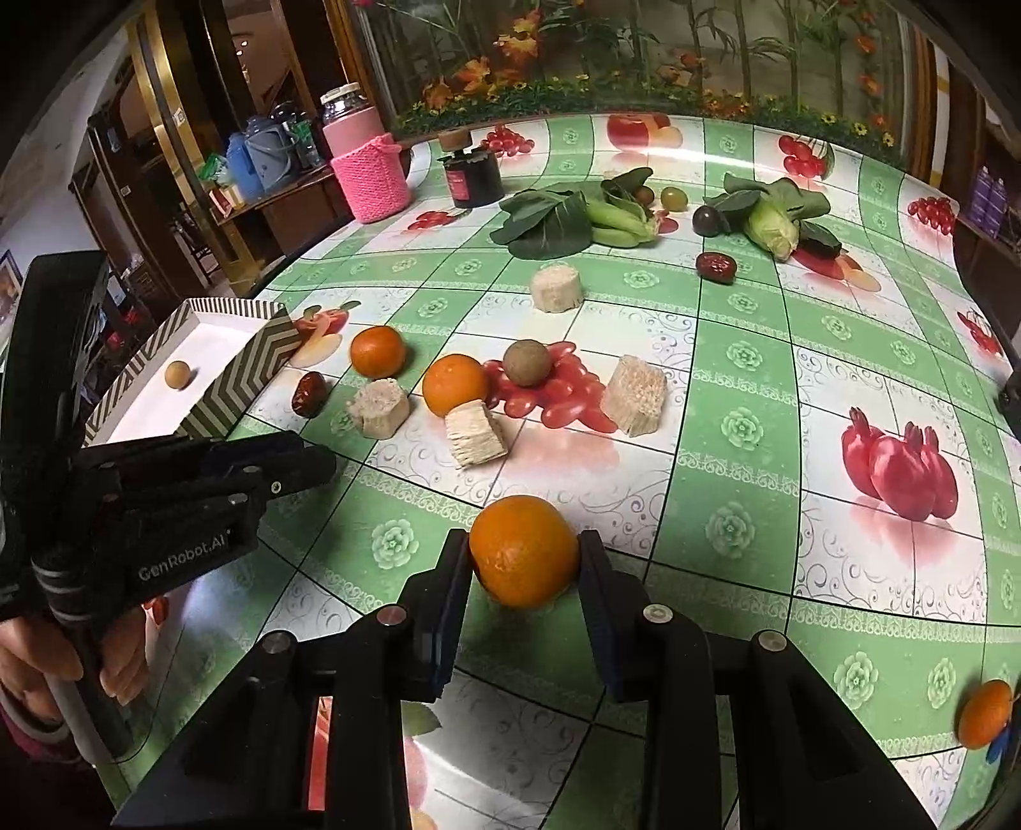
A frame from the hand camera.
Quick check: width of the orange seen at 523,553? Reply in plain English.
A grasp on the orange seen at 523,553 requires a jaw opening of about 1.2 in.
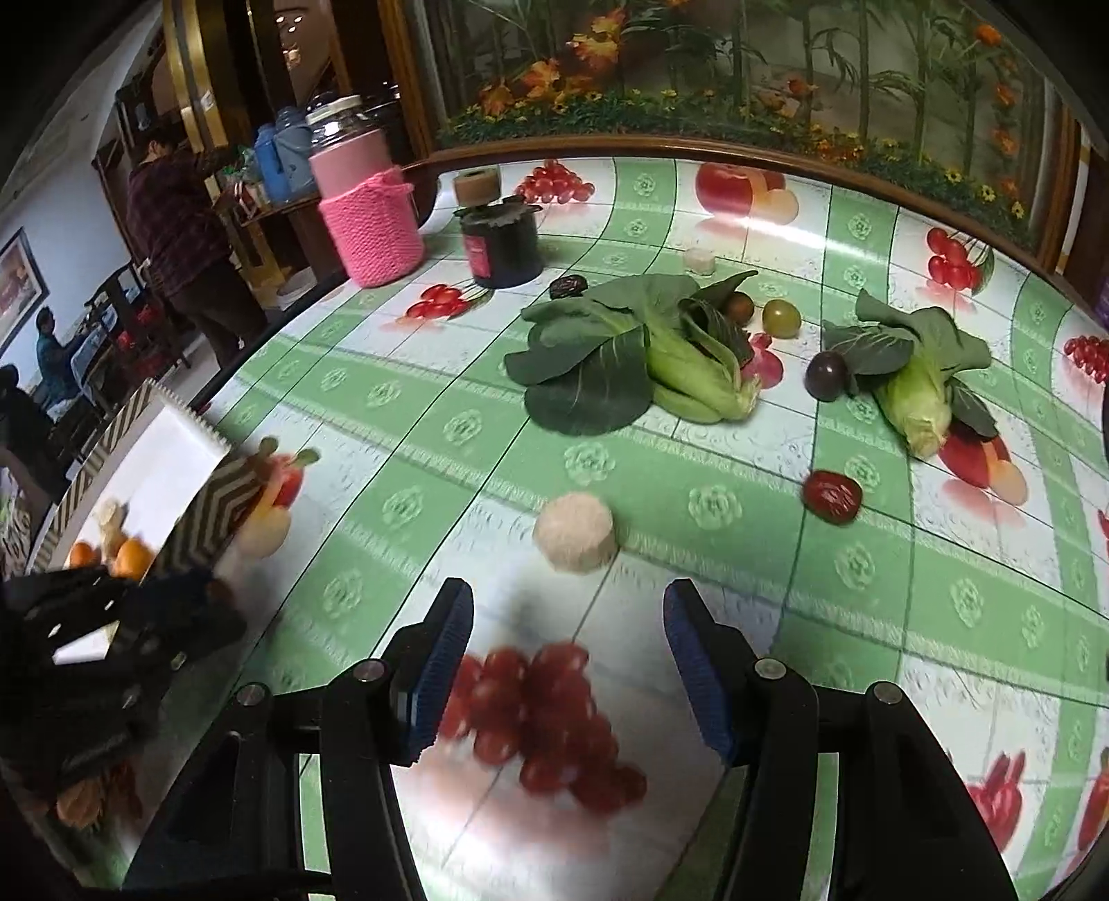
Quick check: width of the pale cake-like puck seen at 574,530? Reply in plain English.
A grasp on the pale cake-like puck seen at 574,530 requires a jaw opening of about 1.2 in.
